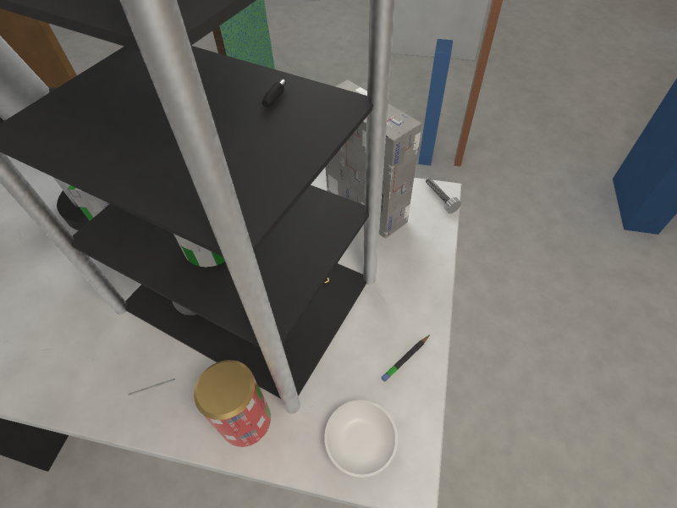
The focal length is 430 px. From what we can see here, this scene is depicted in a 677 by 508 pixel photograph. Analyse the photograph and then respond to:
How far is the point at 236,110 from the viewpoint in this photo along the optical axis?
430mm

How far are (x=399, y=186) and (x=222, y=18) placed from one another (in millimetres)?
473

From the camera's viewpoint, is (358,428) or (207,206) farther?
(358,428)

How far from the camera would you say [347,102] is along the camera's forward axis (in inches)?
17.00

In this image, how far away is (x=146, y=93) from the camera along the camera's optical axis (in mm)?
453

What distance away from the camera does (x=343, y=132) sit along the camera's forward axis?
404mm

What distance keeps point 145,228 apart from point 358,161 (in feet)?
1.051

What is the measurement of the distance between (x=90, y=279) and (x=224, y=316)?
0.815ft

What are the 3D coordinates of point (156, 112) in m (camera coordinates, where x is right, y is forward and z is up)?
(-0.181, 0.432, 0.141)

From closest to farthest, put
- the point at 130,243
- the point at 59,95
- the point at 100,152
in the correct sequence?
the point at 100,152
the point at 59,95
the point at 130,243

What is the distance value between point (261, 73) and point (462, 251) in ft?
4.845

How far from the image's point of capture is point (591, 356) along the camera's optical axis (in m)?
1.516

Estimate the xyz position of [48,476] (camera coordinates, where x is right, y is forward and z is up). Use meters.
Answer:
(-0.893, 1.336, -0.684)

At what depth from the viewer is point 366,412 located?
556mm

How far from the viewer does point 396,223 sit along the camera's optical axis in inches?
28.85

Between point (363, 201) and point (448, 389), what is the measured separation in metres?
0.970

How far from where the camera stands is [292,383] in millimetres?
503

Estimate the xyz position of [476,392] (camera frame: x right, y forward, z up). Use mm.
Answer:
(460, 1451, -463)

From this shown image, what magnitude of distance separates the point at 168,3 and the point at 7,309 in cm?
70.5

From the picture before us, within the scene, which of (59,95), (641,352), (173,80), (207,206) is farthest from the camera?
(641,352)

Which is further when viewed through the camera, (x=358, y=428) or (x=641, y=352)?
(x=641, y=352)

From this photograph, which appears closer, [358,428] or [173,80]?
[173,80]

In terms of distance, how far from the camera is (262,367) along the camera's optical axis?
0.603 metres
